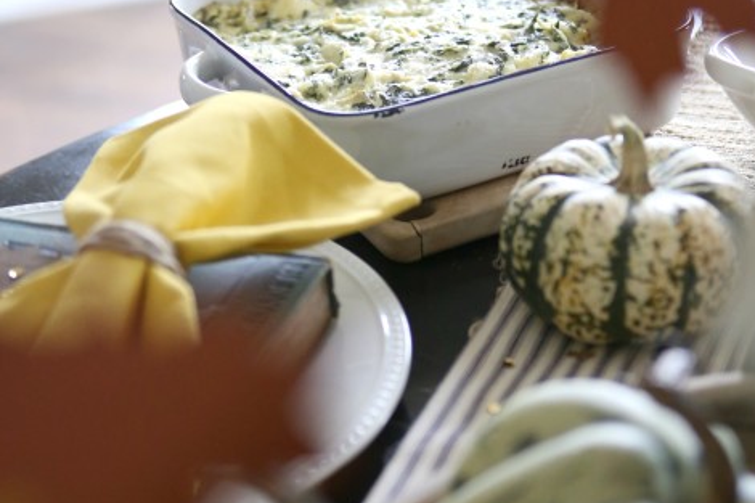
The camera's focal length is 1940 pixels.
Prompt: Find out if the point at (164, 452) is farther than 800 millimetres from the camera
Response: no

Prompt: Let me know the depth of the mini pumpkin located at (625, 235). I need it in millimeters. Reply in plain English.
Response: 866 millimetres or so.

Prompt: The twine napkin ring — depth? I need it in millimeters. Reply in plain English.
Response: Approximately 780 millimetres.

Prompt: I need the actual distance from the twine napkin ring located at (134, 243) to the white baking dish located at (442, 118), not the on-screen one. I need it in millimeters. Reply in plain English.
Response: Around 236 millimetres.

